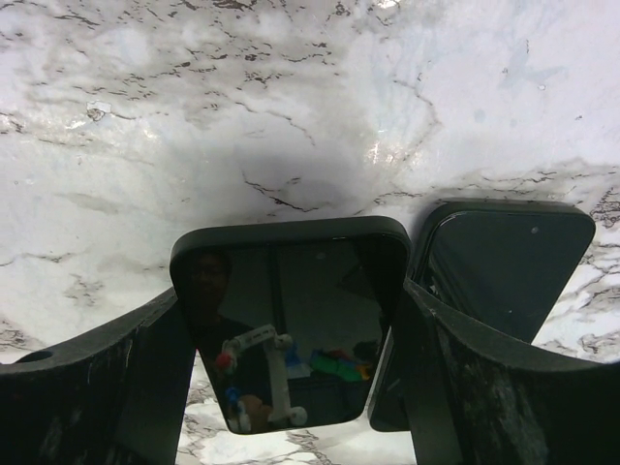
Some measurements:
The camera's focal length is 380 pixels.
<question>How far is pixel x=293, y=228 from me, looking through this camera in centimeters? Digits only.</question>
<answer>10.4</answer>
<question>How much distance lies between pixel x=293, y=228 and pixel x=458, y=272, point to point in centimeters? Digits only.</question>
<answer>8.7</answer>
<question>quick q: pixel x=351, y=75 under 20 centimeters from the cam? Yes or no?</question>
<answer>yes</answer>
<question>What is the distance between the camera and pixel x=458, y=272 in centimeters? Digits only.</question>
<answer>15.8</answer>
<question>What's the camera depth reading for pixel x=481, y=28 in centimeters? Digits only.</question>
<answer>11.7</answer>
